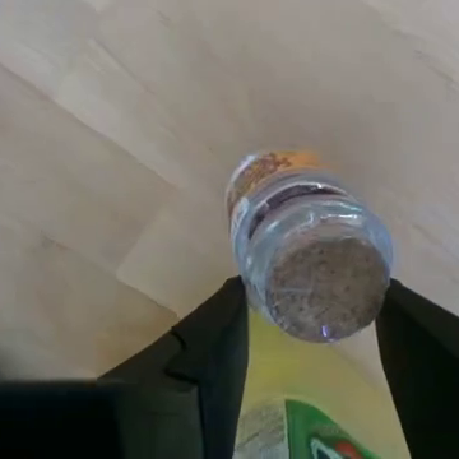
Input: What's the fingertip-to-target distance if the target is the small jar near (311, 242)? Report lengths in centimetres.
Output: 2.4 centimetres
